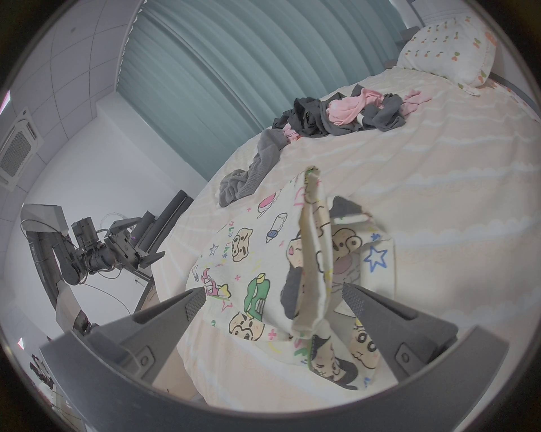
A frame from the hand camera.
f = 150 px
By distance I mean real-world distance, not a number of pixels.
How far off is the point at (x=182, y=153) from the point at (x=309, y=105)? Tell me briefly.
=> roughly 2550 millimetres
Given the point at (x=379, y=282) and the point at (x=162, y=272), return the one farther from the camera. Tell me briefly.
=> the point at (x=162, y=272)
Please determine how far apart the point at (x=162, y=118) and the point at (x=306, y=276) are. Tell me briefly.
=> ~2723 millimetres
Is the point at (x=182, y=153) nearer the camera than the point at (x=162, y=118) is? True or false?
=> false
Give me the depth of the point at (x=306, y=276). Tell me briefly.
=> Depth: 95 millimetres.
